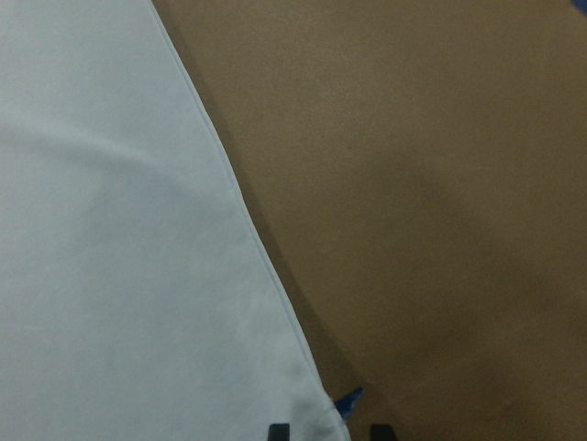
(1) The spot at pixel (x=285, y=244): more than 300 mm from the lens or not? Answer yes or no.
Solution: no
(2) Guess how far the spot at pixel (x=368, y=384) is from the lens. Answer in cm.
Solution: 16 cm
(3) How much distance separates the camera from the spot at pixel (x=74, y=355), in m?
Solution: 0.19 m
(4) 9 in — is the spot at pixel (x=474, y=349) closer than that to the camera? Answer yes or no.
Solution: yes
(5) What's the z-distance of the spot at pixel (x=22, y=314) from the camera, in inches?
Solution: 8 in
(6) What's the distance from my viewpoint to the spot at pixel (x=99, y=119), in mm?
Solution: 236 mm
